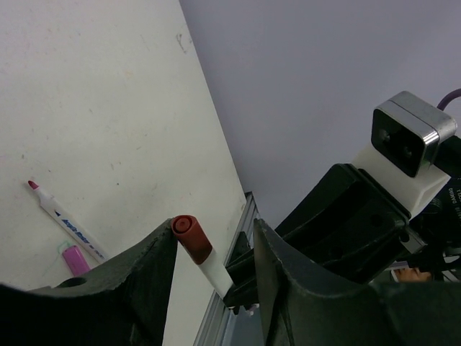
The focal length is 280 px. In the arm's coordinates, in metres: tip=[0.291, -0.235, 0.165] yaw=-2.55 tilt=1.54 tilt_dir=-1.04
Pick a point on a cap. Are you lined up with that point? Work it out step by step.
Cap: at (190, 238)
Going straight down, the gripper lands at: (15, 267)
Error right in the image ~ -0.013 m (measured parallel to the ground, though from here the point appears right of the landing spot)
Error up in the image ~ -0.014 m (measured parallel to the ground, though from here the point appears above the landing spot)
Image right, in the arm's axes = (cos(yaw), sin(yaw)) = (cos(-2.55), sin(-2.55)) = (-0.830, -0.558)
Image up, in the arm's axes = (-sin(yaw), cos(yaw)) = (0.558, -0.830)
Move = error right * image right + error up * image up = -0.013 * (-0.830, -0.558) + (-0.014) * (0.558, -0.830) = (0.003, 0.019) m
Target = tip + move = (0.291, -0.235) + (0.003, 0.019) = (0.294, -0.216) m
Length of the move = sqrt(0.003**2 + 0.019**2) = 0.019 m
Lined up (within 0.02 m)? 0.019 < 0.02, so yes
